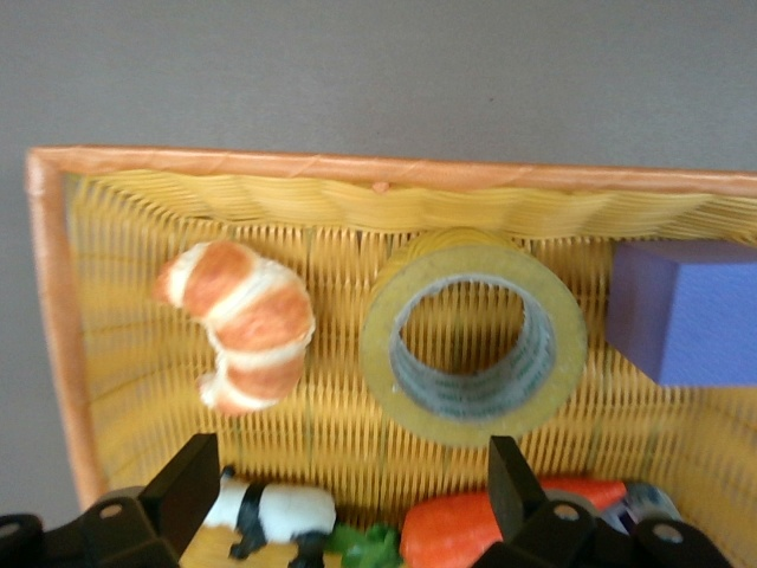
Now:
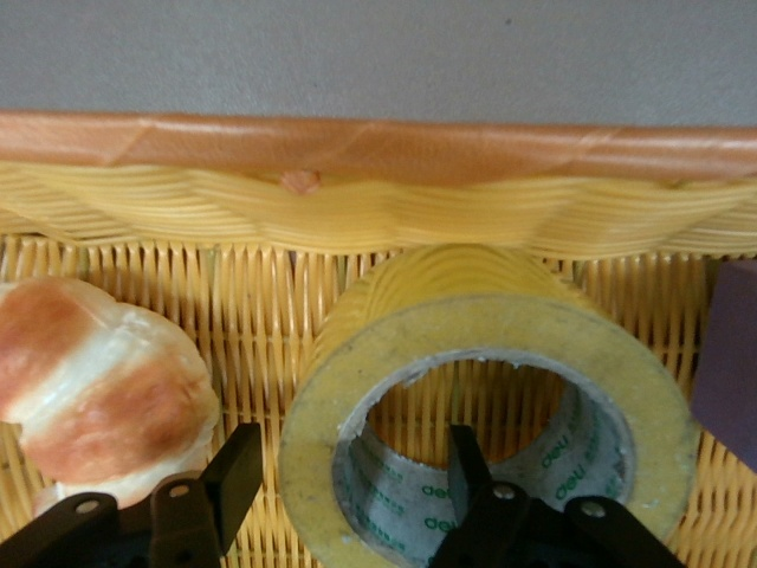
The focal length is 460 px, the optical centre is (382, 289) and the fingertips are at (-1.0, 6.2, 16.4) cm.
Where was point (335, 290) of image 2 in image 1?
[384, 256]
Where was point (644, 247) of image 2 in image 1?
[571, 232]
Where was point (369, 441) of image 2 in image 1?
[404, 350]
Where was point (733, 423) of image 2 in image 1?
[624, 337]
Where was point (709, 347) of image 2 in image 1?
[613, 296]
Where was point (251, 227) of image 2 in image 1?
[338, 215]
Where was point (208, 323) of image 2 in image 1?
[306, 275]
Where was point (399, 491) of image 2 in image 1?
[422, 379]
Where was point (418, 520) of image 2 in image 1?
[433, 393]
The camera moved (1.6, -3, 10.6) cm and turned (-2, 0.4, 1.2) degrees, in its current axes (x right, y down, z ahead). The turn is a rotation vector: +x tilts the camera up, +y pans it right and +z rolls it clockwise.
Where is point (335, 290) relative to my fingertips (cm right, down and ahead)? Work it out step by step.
Match in image 1: (384, 256)
Lens distortion: small
Corrected for the turn = (384, 256) rotated by (2, -0.4, -1.2) degrees = (380, 240)
Parallax in y = 240 - 290 = -50 px
Pixels from centre = 240 - 289 = -49 px
Depth = (focal length * move down - pixels from centre * move ahead) / parallax = (460 * (-3) - (-49) * 10.6) / (-50) = (-1380 - (-519.4)) / (-50) = -860.6 / (-50) = 17.2 cm
Right of the camera = (x - centre x) * depth / focal length = (335 - 382) * 17.2 / 460 = -1.8 cm
Down from the camera = (y - centre y) * depth / focal length = (290 - 289) * 17.2 / 460 = 0.0 cm
Offset = (right, down, depth) - fingertips = (-1.8, 0.0, 17.2) - (-1.0, 6.2, 16.4) = (-0.8, -6.2, 0.8) cm
Between the fingers? no
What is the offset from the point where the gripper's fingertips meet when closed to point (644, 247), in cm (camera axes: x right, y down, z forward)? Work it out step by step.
Match in image 1: (571, 232)
Lens distortion: small
Corrected for the turn = (571, 232) rotated by (2, -0.4, -1.2) degrees = (567, 212)
Parallax in x = 567 - 644 = -77 px
Pixels from centre = 567 - 382 = 185 px
Depth = (focal length * move right - pixels from centre * move ahead) / parallax = (460 * 1.6 - 185 * 10.6) / (-77) = (736 - 1961) / (-77) = -1225 / (-77) = 15.9 cm
Right of the camera = (x - centre x) * depth / focal length = (644 - 382) * 15.9 / 460 = 9.1 cm
Down from the camera = (y - centre y) * depth / focal length = (247 - 289) * 15.9 / 460 = -1.5 cm
Offset = (right, down, depth) - fingertips = (9.1, -1.5, 15.9) - (-1.0, 6.2, 16.4) = (10.1, -7.7, -0.5) cm
Between the fingers? no
